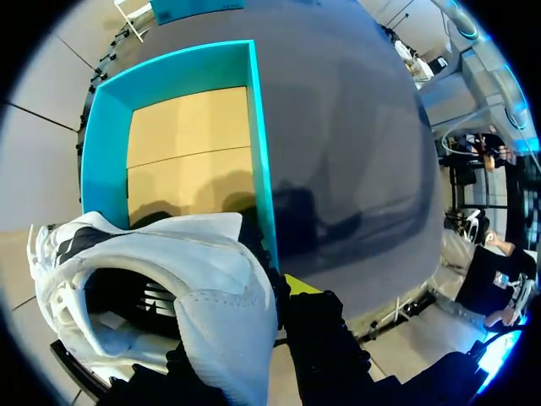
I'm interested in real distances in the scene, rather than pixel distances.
Report the point-to-point distance between the spot at x=347, y=198 and the spot at x=324, y=260.

Straight-line distance, the spot at x=347, y=198 to the spot at x=324, y=260: 145 millimetres.

Is the spot at x=361, y=188 nearer to the point the photo was taken from than the spot at x=203, y=166? Return a boolean.

false

Which has the lower depth value, the spot at x=347, y=110 or the spot at x=218, y=222?

Between the spot at x=218, y=222 and the spot at x=347, y=110, the nearer to the camera turns out to be the spot at x=218, y=222.

Need depth of the spot at x=347, y=198 from the camera.

The range from the camera to the spot at x=347, y=198 is 362 millimetres.

If you stretched a string from the spot at x=218, y=222 straight to the spot at x=361, y=188, how long would it be?

In the real scene, the spot at x=218, y=222 and the spot at x=361, y=188 are separated by 358 millimetres, point to point.

